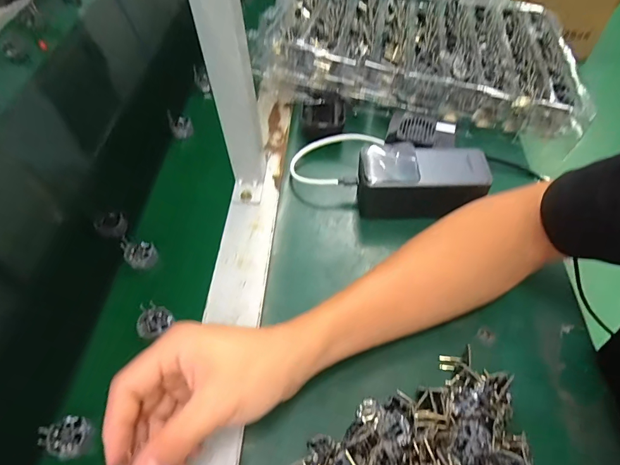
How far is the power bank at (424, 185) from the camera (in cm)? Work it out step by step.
Opposite edges: (357, 180), (492, 180)
True size ~ 14.5 cm
Size in pixels = 492 - 357 = 135 px
Focal length ~ 380 px
Depth = focal length * true size / size in pixels = 380 * 14.5 / 135 = 40.8 cm
